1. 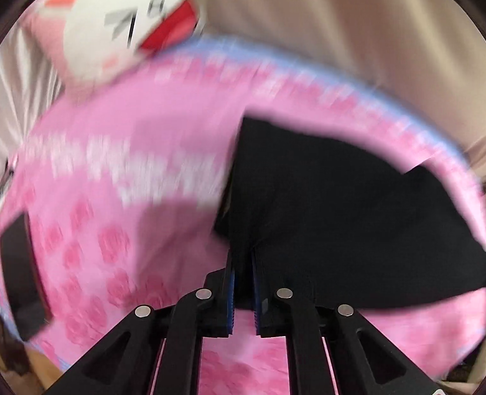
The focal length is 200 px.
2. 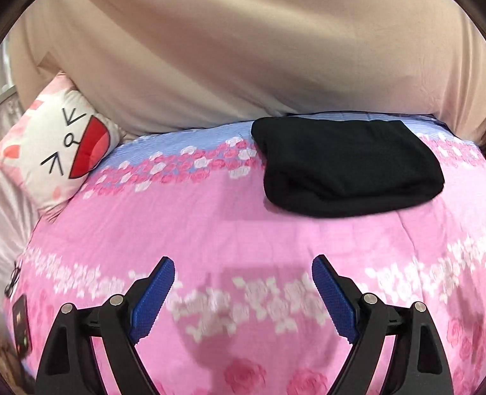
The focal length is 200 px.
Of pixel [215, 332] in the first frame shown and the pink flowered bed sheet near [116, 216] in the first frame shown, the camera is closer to pixel [215, 332] in the first frame shown.
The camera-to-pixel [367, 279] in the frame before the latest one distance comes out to 14.7 centimeters.
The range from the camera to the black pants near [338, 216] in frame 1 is 17.5 centimeters.
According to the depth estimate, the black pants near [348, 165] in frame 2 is 23.1 centimeters from the camera.
